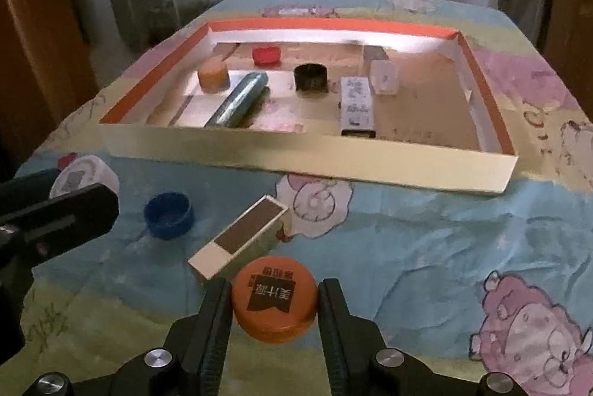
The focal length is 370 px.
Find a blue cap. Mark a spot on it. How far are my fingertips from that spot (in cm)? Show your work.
Where the fingertips would meet: at (281, 294), depth ≈ 12.9 cm
Blue cap: at (167, 214), depth ≈ 21.7 cm
Forward = object depth - fingertip depth = 21.7 - 12.9 = 8.8 cm
Right of the fingertips ≈ -6.9 cm
Down from the fingertips ≈ -2.4 cm
Distance = sqrt(forward^2 + right^2 + down^2) = sqrt(8.8^2 + (-6.9)^2 + (-2.4)^2) = 11.4 cm
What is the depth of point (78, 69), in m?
0.344
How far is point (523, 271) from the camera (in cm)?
16.4
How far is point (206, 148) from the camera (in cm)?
24.1
